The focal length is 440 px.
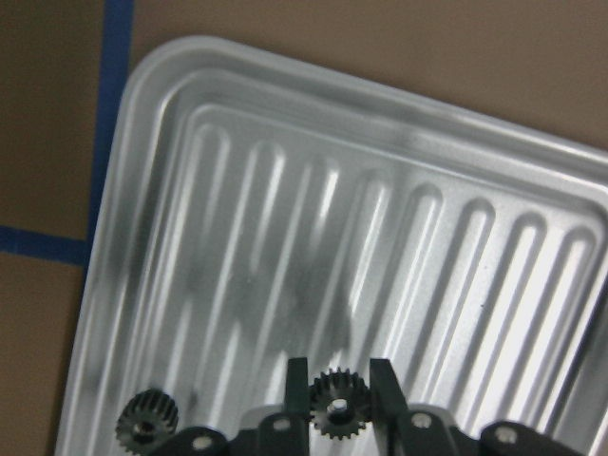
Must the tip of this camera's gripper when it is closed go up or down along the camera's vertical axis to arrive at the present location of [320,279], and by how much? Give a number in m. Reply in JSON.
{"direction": "up", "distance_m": 0.039}

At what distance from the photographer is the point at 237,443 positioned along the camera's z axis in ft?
0.37

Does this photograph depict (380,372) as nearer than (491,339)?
Yes

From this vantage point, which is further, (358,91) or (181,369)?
(181,369)

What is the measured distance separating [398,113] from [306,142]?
1.34 inches

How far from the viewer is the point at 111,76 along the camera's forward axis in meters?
0.15

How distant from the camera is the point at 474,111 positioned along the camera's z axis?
0.515 ft

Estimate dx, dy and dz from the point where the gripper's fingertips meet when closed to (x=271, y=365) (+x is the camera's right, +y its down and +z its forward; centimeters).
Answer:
(-2.6, -0.5, 1.1)

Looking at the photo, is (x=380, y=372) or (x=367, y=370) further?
(x=367, y=370)

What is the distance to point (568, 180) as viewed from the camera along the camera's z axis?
0.16m

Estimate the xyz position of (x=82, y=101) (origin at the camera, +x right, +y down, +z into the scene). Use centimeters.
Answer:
(-8.1, -4.4, 15.6)

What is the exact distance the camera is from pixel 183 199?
0.16 m

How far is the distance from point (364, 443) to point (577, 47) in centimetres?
16.8

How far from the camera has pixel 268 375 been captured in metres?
0.17

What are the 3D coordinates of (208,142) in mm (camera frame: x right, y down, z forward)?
(-36, -30, 157)

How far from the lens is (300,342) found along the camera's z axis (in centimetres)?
17.0

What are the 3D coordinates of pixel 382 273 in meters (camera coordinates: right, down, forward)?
(0.027, 0.018, 0.165)

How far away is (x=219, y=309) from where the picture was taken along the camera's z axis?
167 mm

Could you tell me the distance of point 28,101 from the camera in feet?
0.51

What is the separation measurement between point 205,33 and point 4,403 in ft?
0.54

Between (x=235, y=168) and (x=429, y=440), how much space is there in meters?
0.11

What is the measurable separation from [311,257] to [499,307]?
74 mm

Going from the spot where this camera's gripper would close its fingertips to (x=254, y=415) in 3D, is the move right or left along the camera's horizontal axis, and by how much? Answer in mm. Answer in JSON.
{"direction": "left", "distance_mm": 33}

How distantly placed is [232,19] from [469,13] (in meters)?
0.08

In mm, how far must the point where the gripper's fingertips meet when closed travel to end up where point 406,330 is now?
34
